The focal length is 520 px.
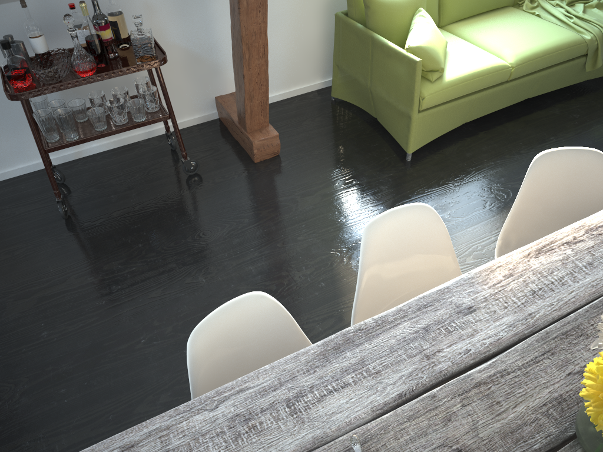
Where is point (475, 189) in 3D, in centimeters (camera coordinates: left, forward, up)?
(-96, 288, 20)

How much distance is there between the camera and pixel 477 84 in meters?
3.01

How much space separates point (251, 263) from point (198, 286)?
27 centimetres

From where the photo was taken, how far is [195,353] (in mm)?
1253

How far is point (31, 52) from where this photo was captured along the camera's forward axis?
2.79 m

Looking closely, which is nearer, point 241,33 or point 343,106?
point 241,33

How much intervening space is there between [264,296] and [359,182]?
1.72m

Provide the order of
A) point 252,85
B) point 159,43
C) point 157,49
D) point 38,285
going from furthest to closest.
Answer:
point 159,43 > point 252,85 > point 157,49 > point 38,285

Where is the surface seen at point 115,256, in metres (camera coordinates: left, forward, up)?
(0.93, 2.60, -0.15)

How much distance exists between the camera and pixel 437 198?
2838 millimetres

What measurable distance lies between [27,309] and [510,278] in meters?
2.07

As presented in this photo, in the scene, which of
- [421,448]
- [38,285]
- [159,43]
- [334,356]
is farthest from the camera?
[159,43]

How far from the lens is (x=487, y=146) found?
3182mm

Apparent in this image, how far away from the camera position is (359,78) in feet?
10.8

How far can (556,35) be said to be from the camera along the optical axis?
3.27 meters

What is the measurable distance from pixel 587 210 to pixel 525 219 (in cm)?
22

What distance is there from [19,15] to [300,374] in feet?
8.21

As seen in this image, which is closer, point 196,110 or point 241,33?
point 241,33

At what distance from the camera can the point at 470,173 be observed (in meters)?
2.99

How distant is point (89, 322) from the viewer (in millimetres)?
2301

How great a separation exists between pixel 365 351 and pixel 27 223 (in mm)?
2298

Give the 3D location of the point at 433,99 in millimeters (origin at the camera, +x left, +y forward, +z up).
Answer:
(-734, 2898, 701)

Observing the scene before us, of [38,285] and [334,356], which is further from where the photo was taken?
[38,285]
